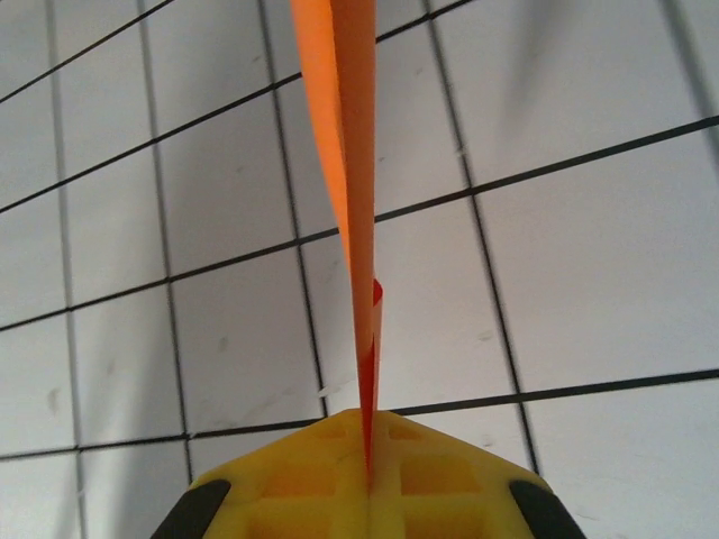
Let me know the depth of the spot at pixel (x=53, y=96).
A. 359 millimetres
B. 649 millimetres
A.
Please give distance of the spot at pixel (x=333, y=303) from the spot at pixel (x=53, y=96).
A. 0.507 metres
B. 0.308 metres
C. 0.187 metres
B.
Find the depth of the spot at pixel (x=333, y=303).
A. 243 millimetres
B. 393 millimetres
A.
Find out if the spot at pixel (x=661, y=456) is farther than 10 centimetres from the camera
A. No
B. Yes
B.
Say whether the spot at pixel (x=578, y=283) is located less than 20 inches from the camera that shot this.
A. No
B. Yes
B.
